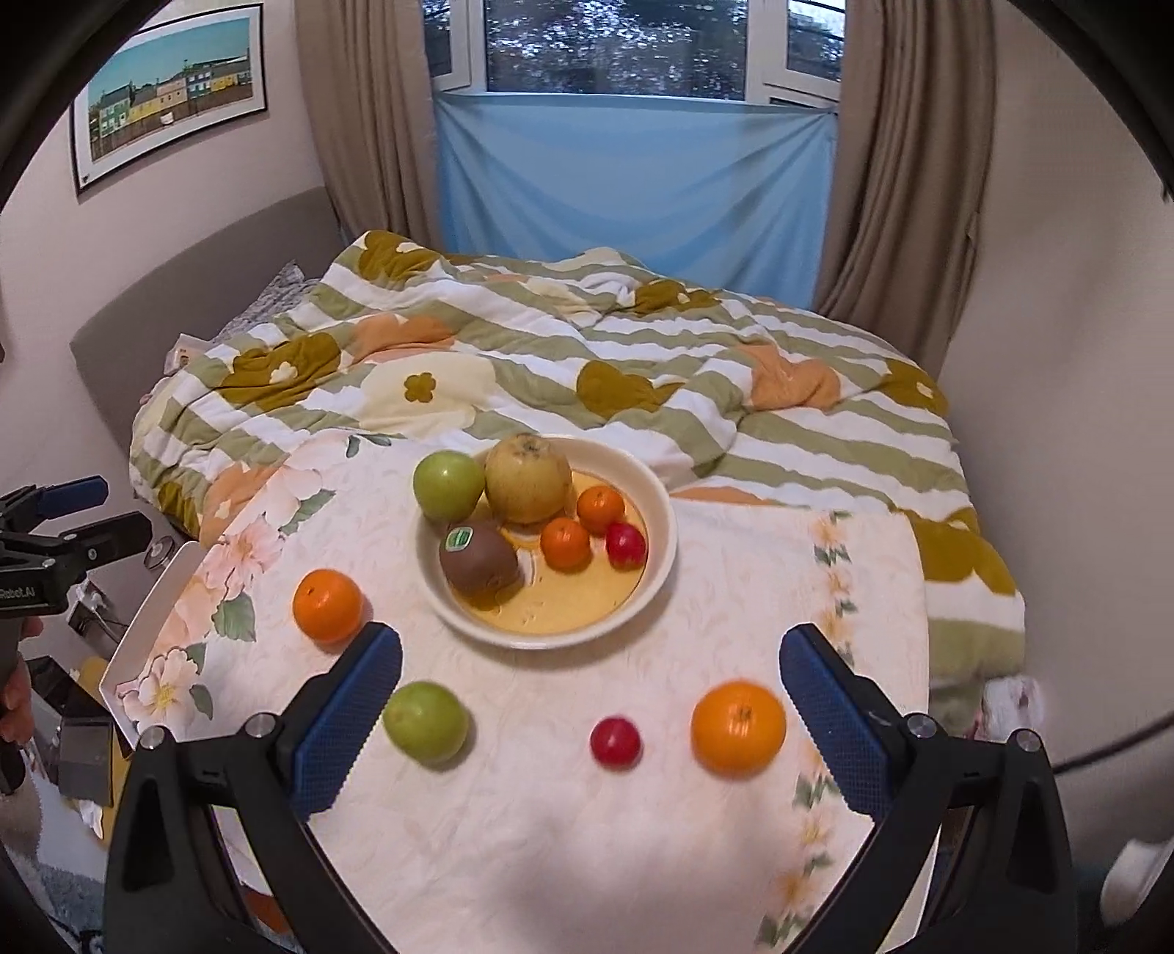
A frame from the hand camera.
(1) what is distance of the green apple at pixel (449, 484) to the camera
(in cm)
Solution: The green apple at pixel (449, 484) sits about 31.7 cm away.
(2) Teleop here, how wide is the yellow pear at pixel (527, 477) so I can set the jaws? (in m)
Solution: Roughly 0.067 m.
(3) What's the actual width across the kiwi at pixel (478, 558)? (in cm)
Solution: Somewhere near 5.3 cm.
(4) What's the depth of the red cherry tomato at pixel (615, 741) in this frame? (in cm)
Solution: Close to 23.7 cm.
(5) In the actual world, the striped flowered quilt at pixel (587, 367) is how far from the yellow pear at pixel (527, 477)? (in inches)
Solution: Somewhere around 19.7 in.
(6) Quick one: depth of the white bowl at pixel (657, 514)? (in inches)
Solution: I'd estimate 13.9 in.
